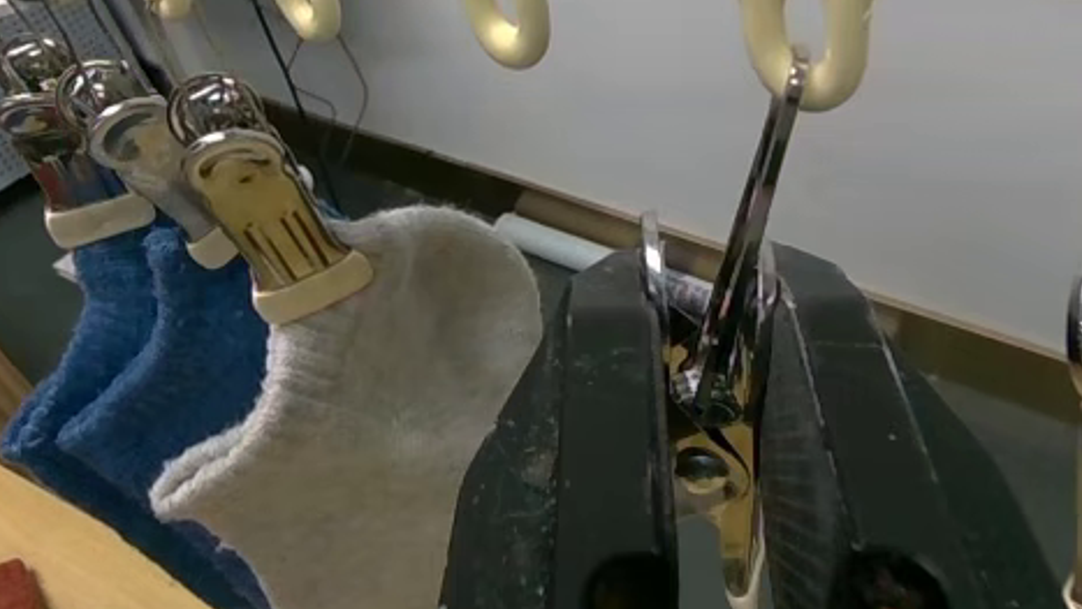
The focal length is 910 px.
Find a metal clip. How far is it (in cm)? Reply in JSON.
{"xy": [239, 167], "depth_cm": 15.0}
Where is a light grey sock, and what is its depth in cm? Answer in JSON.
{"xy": [332, 487], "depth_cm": 17.2}
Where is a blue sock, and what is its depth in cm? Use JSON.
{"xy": [117, 318], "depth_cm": 19.7}
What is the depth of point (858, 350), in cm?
7.5
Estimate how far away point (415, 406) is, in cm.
18.1
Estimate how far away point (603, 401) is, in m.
0.07
